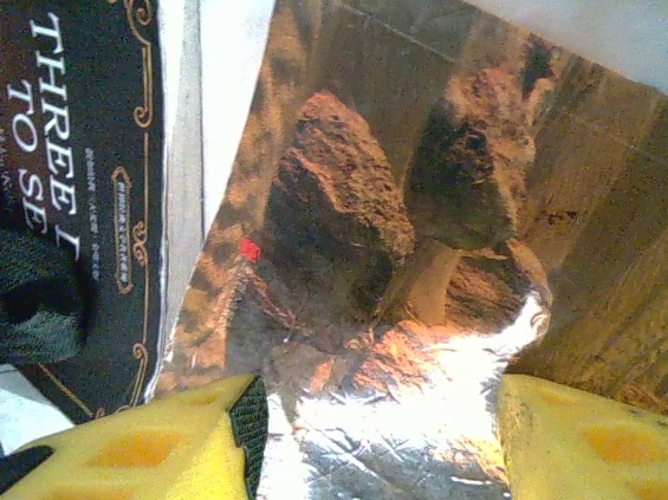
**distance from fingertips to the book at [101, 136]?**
105 mm

